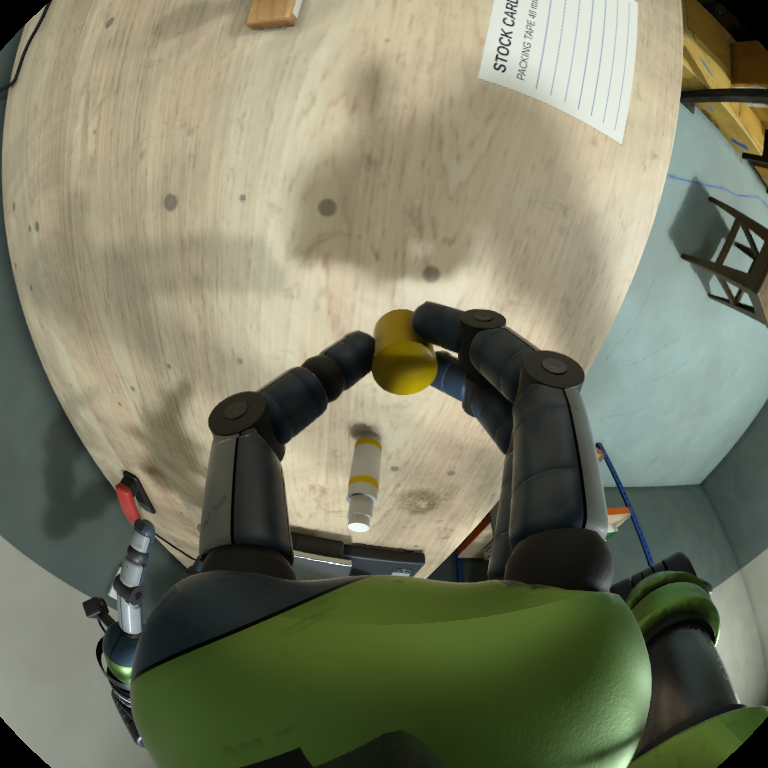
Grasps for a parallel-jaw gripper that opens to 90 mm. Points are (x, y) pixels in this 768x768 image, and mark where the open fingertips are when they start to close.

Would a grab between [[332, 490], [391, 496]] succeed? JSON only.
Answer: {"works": true}

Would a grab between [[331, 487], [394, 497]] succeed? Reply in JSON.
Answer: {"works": true}

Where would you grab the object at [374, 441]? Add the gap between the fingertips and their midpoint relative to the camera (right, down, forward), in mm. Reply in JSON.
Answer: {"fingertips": [[333, 488], [391, 496]], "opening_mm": 46, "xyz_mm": [-17, 86, 232]}

